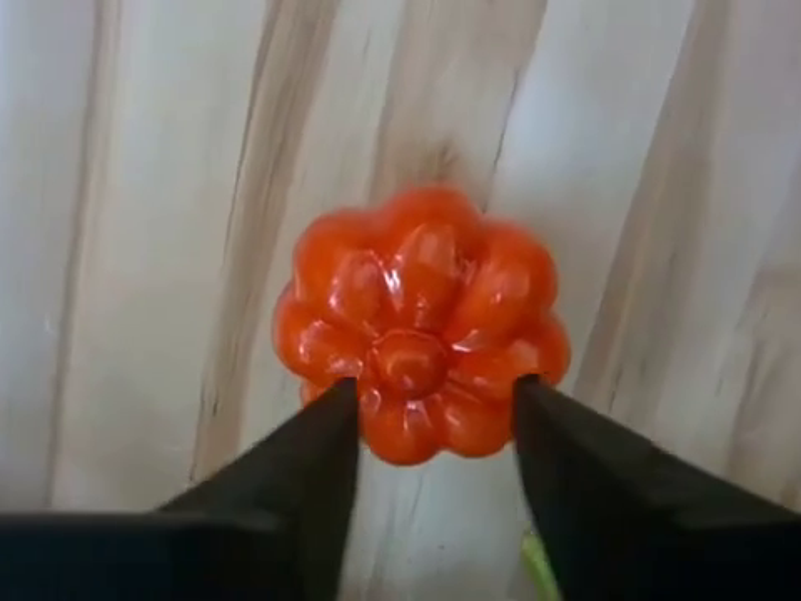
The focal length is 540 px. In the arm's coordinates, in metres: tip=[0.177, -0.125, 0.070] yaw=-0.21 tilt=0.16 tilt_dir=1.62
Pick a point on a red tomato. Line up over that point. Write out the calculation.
Red tomato: at (416, 326)
Spot straight below the gripper: (434, 367)
Error right in the picture ~ -0.004 m
Error up in the picture ~ 0.010 m
Picture right, in the arm's axes = (cos(yaw), sin(yaw)) = (cos(-0.21), sin(-0.21)) = (0.978, -0.208)
Picture up, in the arm's axes = (-sin(yaw), cos(yaw)) = (0.208, 0.978)
Move = error right * picture right + error up * picture up = -0.004 * (0.978, -0.208) + 0.010 * (0.208, 0.978) = (-0.002, 0.011) m
New position = tip + move = (0.177, -0.125) + (-0.002, 0.011) = (0.175, -0.114) m
Length of the move = sqrt((-0.002)**2 + 0.011**2) = 0.011 m
Lined up before the move (within 0.02 m)? 0.011 < 0.02, so yes
